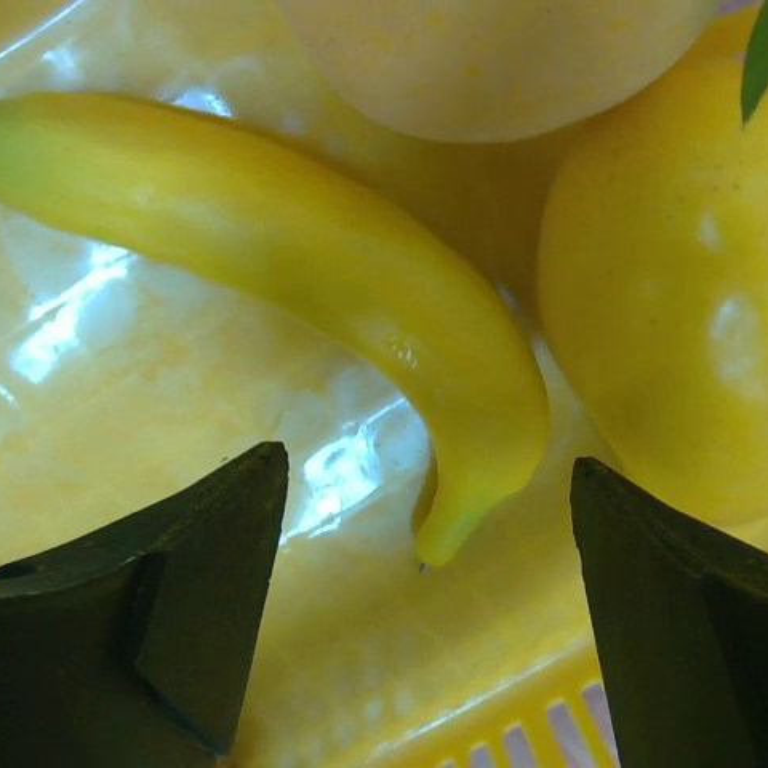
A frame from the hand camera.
> After a horizontal flip of the picture, would the round yellow fruit @ (701,304) sit further to the left or right than the banana?
[A] left [B] right
A
> To widen the gap between the round yellow fruit @ (701,304) and the banana by moving only the banana, should it be shoved right or left in the image?
[A] left [B] right
A
> Which side should I shove the yellow plastic basket @ (84,376) from, left or right, so it slides out of the frame across the more distant side edge?
[A] left [B] right
A
> Which way should a virtual pan shift the view, left or right, so that the yellow plastic basket @ (84,376) drifts toward the centre?
[A] left [B] right
A
